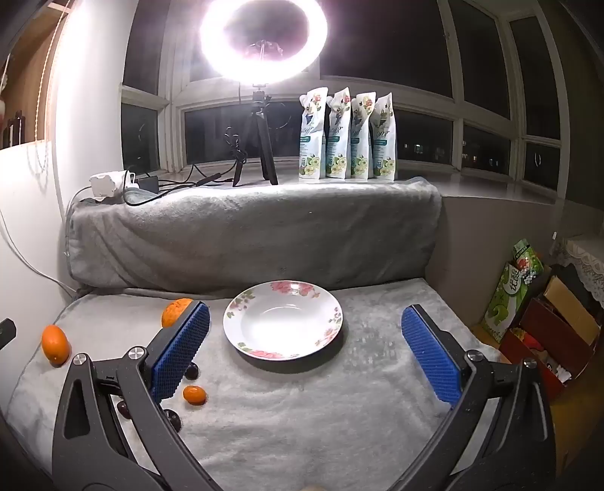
> Estimate the camera's range to the surface at 131,101.
59.0 cm.
> Can you measure the surface at 476,152 to the surface at 140,118?
190.3 cm.
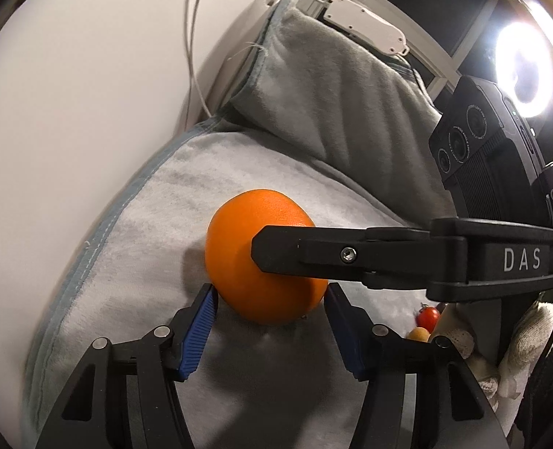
> Estimate the camera's range to the surface at 330,186.
30.7 cm.
> Can you measure the surface at 135,111 to the surface at 166,294?
12.5 cm.
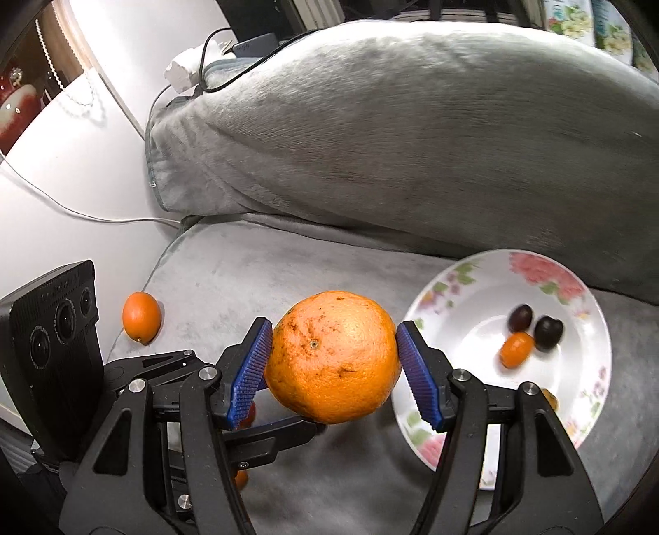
> Estimate the camera's range to the surface at 216,123.
20.0 cm.
> Can you measure the surface at 274,209 to the surface at 184,151?
16.8 cm.
